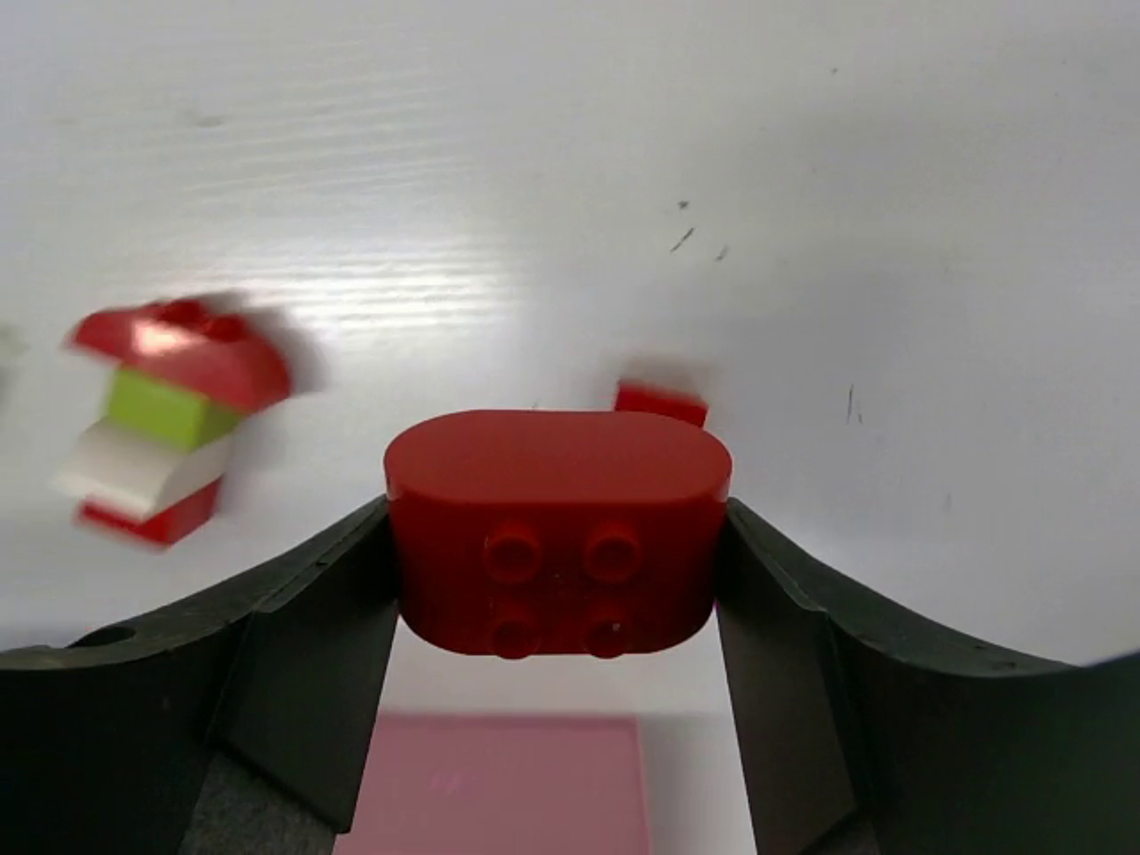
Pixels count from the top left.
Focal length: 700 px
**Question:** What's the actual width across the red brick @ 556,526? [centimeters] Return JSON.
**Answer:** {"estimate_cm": 6.0}

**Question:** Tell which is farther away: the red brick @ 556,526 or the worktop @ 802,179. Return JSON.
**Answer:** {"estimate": "worktop"}

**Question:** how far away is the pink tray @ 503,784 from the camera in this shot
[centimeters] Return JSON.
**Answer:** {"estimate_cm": 25.1}

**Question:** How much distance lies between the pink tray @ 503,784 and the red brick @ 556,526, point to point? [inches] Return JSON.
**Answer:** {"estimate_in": 6.9}

